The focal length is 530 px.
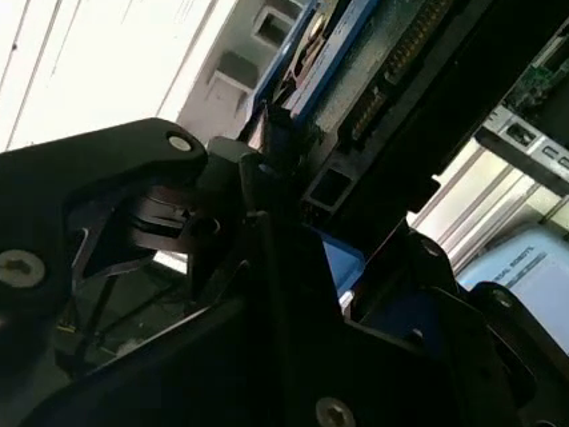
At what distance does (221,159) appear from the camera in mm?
119

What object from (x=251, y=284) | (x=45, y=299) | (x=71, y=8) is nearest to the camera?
(x=45, y=299)

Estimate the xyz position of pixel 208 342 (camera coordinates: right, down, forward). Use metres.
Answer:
(-0.011, 0.018, 0.075)

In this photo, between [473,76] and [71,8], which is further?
[71,8]

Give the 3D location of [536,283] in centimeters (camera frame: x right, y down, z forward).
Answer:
(28.2, 7.8, 59.2)

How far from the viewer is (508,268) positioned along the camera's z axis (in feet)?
1.900

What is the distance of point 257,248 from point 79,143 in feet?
0.121

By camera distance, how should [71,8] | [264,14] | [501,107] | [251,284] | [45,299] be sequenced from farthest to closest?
[71,8] > [264,14] > [501,107] > [251,284] > [45,299]

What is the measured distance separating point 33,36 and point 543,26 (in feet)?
1.613

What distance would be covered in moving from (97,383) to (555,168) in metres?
0.351

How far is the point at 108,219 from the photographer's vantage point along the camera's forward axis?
100 mm

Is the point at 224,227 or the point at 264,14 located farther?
the point at 264,14

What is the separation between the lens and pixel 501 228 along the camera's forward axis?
1.939 ft

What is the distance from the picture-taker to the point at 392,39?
0.355 ft

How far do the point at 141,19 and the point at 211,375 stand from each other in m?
0.458

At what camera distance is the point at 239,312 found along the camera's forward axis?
0.270 ft

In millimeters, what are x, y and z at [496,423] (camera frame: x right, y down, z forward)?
(31, 30, 77)

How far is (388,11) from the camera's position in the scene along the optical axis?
11.8cm

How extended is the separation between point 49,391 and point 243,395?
0.024 meters

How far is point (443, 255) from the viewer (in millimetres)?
127

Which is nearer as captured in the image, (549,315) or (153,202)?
(153,202)

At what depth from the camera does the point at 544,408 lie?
0.098m

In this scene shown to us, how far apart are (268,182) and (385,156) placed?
0.083ft
